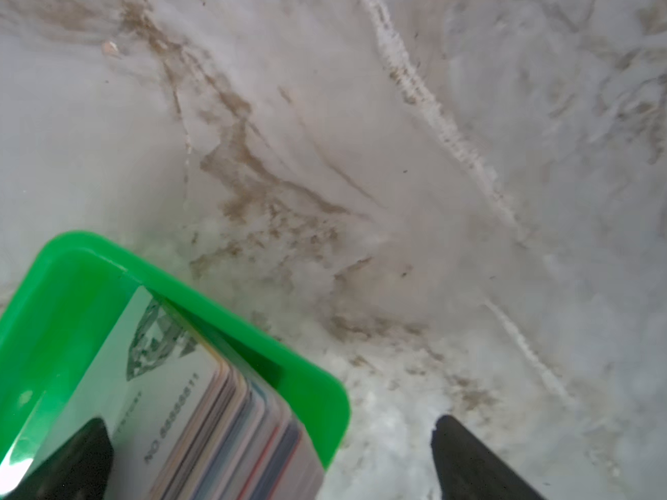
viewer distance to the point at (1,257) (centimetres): 10.3
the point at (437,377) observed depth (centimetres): 16.2
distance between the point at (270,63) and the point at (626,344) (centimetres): 21.1
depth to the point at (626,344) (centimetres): 19.7
